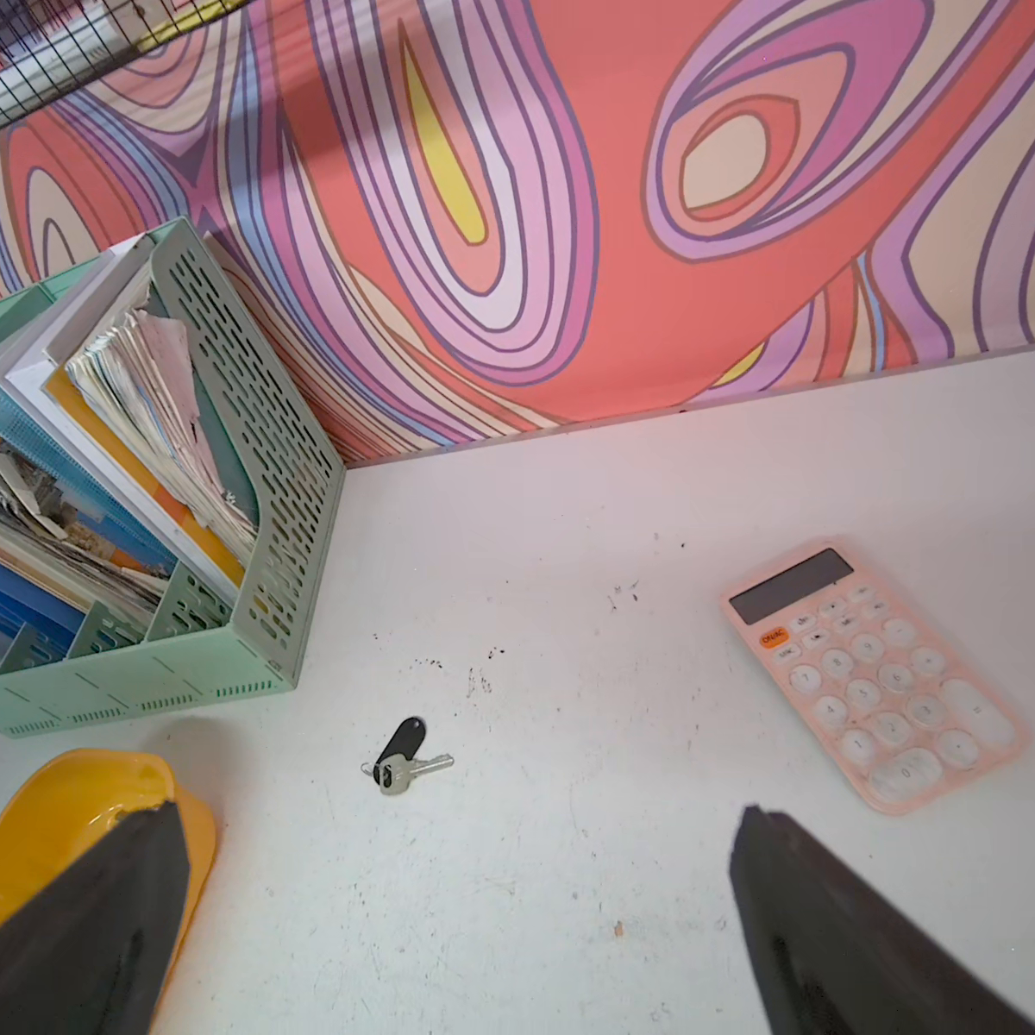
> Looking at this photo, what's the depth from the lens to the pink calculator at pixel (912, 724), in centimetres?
31.3 centimetres
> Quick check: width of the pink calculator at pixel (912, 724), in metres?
0.094 metres
